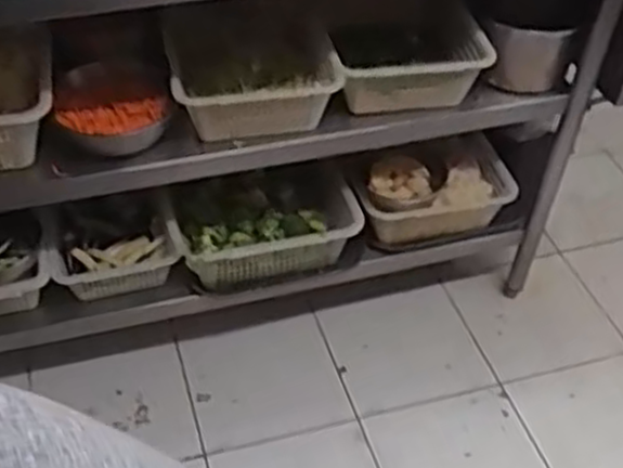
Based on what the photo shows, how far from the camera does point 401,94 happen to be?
1334 millimetres

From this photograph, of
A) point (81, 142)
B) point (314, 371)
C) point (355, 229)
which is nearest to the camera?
point (81, 142)

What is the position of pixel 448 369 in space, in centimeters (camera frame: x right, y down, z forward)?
(27.4, 27.5, 161.6)

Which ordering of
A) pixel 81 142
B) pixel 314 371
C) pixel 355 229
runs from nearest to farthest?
pixel 81 142 → pixel 355 229 → pixel 314 371

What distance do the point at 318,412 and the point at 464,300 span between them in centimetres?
42.0

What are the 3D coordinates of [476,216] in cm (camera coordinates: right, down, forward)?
(31.4, -3.3, 155.8)

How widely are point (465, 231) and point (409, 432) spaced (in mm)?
406

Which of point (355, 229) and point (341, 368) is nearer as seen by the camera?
point (355, 229)

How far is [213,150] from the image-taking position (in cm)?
128.5

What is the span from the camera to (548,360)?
5.430 ft

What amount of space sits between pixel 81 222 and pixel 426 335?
0.74 metres

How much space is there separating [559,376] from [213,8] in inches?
39.35

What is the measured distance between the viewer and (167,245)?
1.46 metres

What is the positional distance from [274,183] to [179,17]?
1.460ft

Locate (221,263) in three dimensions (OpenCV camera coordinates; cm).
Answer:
(-16.2, 5.4, 143.2)

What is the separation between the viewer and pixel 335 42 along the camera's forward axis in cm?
139.4

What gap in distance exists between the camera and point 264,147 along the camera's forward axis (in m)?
1.29

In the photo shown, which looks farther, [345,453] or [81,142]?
[345,453]

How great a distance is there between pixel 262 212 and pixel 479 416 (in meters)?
0.58

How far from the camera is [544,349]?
65.84 inches

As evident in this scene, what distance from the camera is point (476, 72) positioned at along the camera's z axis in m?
1.33

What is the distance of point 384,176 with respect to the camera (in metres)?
1.54

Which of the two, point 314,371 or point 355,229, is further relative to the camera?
point 314,371
